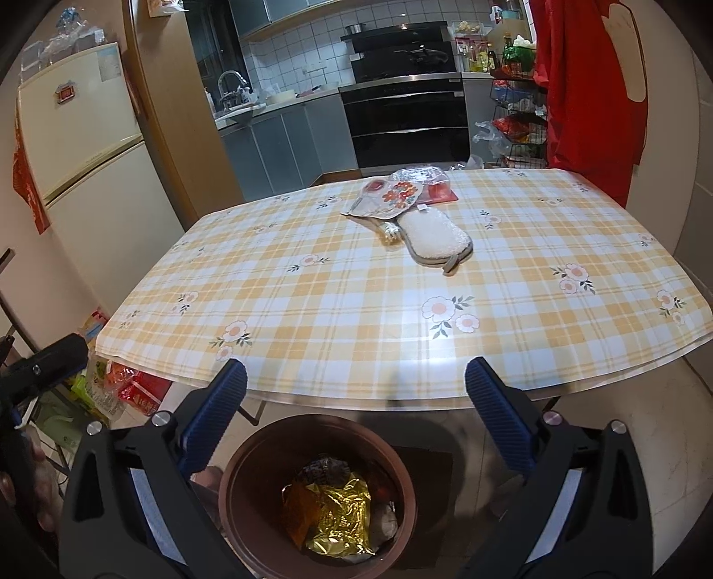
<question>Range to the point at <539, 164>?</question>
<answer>115.2 cm</answer>
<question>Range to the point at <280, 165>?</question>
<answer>162.7 cm</answer>
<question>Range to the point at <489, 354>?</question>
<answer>24.3 cm</answer>
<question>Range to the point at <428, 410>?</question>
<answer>22.3 cm</answer>
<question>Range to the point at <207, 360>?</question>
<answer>31.5 cm</answer>
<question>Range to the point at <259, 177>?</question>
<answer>143.7 cm</answer>
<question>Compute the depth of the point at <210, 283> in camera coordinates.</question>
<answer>46.3 cm</answer>
